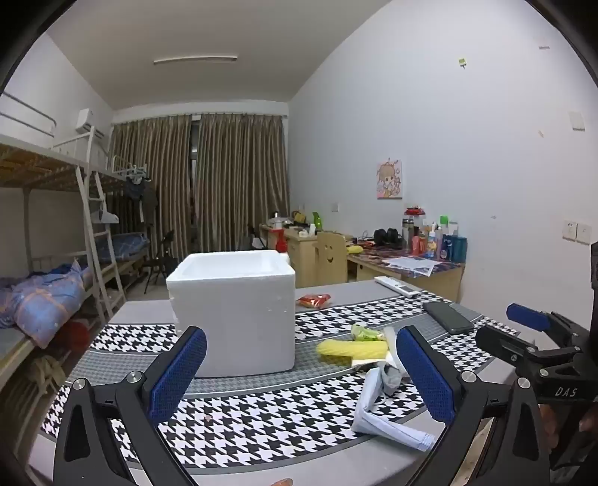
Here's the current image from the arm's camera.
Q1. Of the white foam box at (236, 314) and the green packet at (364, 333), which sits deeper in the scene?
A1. green packet

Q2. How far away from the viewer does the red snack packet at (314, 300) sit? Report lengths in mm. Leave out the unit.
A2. 573

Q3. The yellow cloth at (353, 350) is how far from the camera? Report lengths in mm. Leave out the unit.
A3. 339

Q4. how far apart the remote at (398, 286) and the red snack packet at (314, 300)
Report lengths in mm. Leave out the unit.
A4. 292

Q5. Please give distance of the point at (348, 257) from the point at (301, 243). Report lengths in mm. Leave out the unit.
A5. 811

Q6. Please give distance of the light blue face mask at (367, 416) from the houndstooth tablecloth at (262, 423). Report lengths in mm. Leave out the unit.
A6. 126

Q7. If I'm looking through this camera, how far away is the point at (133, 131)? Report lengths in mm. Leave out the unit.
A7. 2773

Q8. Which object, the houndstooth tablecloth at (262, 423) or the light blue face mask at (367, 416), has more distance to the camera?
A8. houndstooth tablecloth

